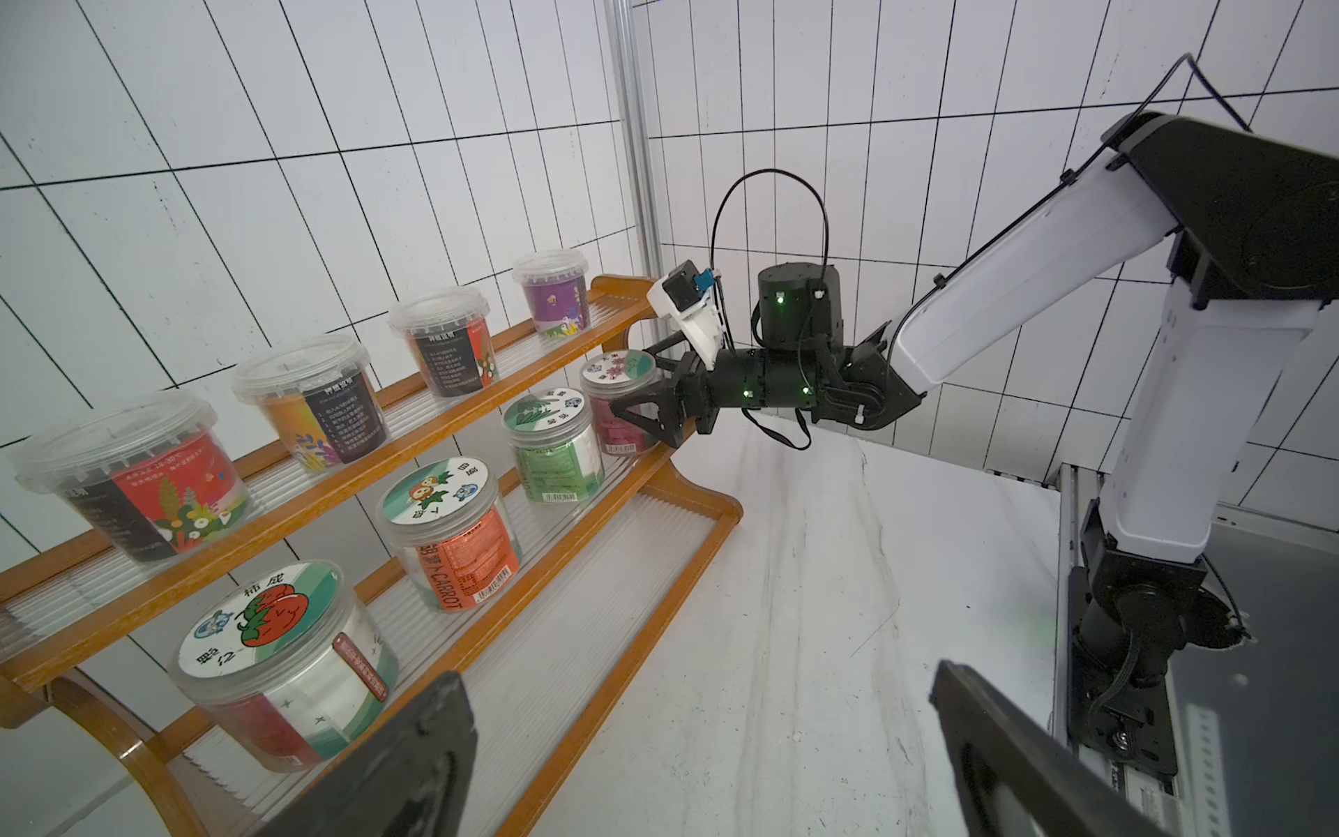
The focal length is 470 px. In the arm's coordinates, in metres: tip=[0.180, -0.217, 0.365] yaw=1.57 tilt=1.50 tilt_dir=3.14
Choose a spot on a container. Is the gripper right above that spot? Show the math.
Container: at (286, 664)
Going straight down, the gripper lands: below the picture
Error right in the picture ≈ -0.233 m
Error up in the picture ≈ 0.102 m
Picture right, in the arm's axes = (cos(yaw), sin(yaw)) = (cos(1.57), sin(1.57)) = (0.001, 1.000)
Picture up, in the arm's axes = (-sin(yaw), cos(yaw)) = (-1.000, 0.001)
Move = error right × picture right + error up × picture up = -0.233 × (0.001, 1.000) + 0.102 × (-1.000, 0.001) = (-0.102, -0.233) m
New position = tip + move = (0.180, -0.217) + (-0.102, -0.233) = (0.078, -0.450) m
Distance to move = √((-0.102)² + (-0.233)²) = 0.254 m
Lined up (within 0.02 m)? 0.254 ≥ 0.02, so no
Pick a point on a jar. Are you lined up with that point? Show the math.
Jar: at (546, 423)
Going straight down, the gripper lands: below the picture
Error right in the picture ≈ -0.133 m
Error up in the picture ≈ 0.292 m
Picture right, in the arm's axes = (cos(yaw), sin(yaw)) = (cos(1.57), sin(1.57)) = (0.001, 1.000)
Picture up, in the arm's axes = (-sin(yaw), cos(yaw)) = (-1.000, 0.001)
Move = error right × picture right + error up × picture up = -0.133 × (0.001, 1.000) + 0.292 × (-1.000, 0.001) = (-0.292, -0.133) m
New position = tip + move = (0.180, -0.217) + (-0.292, -0.133) = (-0.112, -0.350) m
Distance to move = √((-0.292)² + (-0.133)²) = 0.321 m
Lined up (within 0.02 m)? 0.321 ≥ 0.02, so no
